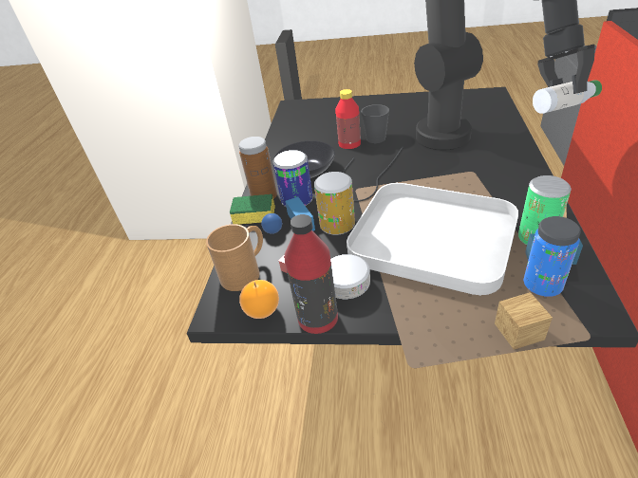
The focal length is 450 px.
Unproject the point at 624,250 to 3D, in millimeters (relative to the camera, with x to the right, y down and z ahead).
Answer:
(796, 31, 1158)

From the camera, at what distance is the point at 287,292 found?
31.95 inches

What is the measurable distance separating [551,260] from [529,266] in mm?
50

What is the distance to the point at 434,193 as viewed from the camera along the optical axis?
961 millimetres

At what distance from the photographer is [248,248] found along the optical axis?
79.4 centimetres

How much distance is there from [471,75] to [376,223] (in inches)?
17.53

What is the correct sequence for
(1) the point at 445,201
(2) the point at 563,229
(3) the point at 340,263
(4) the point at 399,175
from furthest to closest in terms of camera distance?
(4) the point at 399,175
(1) the point at 445,201
(3) the point at 340,263
(2) the point at 563,229

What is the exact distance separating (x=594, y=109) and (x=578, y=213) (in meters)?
0.33

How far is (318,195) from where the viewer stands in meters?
0.87

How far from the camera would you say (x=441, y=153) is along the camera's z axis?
1.12m

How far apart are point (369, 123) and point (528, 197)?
0.49 meters

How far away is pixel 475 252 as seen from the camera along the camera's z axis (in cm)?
83.0

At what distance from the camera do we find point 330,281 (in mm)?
684

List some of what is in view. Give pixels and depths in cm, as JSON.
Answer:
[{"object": "cup", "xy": [375, 123], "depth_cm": 114.9}, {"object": "bottle", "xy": [563, 96], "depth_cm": 79.2}, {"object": "can", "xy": [349, 276], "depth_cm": 77.5}]

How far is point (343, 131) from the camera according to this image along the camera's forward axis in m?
1.16

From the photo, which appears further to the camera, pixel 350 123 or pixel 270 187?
pixel 350 123

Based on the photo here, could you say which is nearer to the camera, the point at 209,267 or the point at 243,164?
the point at 243,164

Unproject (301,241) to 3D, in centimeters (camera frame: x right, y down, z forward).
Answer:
(-2.5, 0.3, 63.2)
